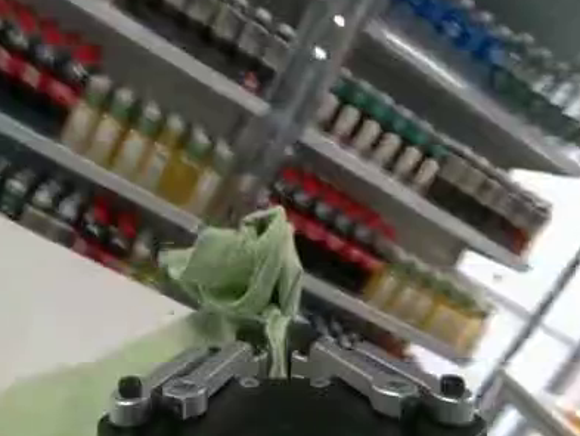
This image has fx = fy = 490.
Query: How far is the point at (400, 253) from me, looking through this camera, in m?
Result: The camera is 1.51 m from the point at (400, 253).
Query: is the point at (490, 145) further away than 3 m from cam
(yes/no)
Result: No.
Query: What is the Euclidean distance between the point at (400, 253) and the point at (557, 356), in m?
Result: I'd say 1.89 m.
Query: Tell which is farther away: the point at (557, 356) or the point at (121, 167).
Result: I think the point at (557, 356).
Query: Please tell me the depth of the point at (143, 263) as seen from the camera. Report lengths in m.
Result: Roughly 1.30 m from the viewpoint.
